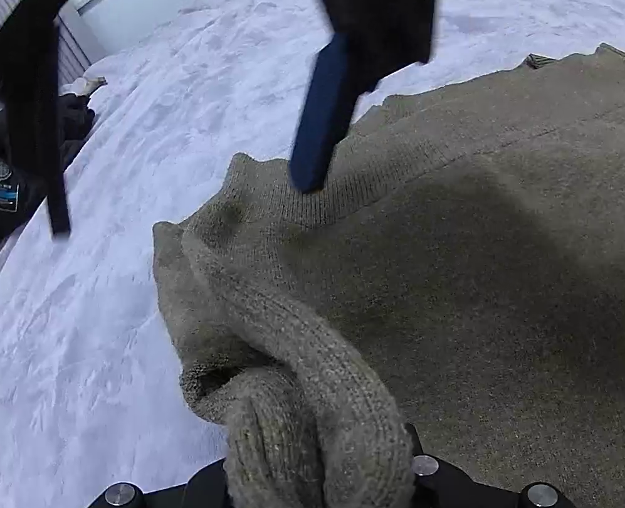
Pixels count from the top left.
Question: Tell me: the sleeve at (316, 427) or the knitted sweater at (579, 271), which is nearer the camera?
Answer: the sleeve

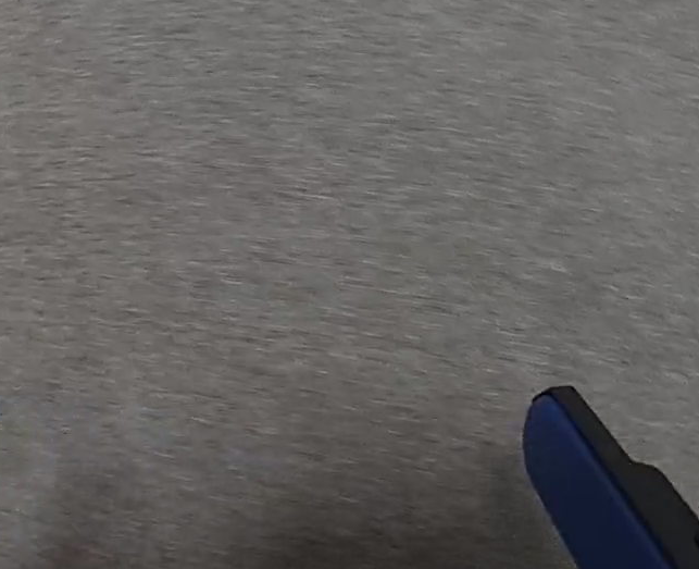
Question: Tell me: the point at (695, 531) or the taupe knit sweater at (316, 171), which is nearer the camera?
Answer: the point at (695, 531)

